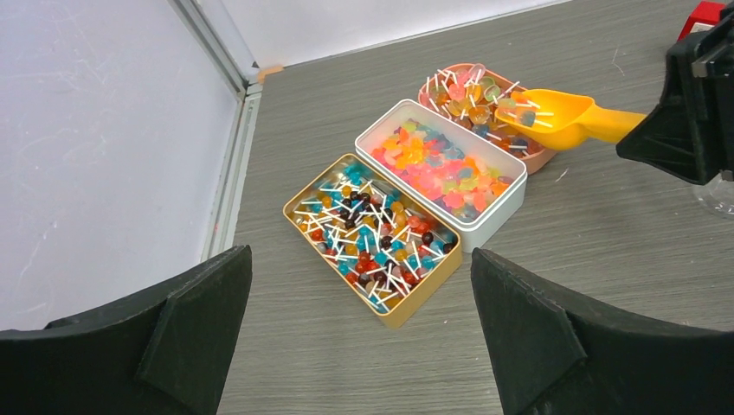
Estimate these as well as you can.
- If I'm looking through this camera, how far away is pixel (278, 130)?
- Depth: 60.4 centimetres.
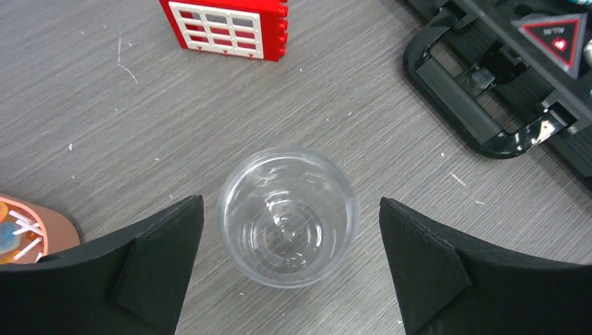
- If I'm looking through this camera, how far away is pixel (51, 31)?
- Depth: 29.3 centimetres.
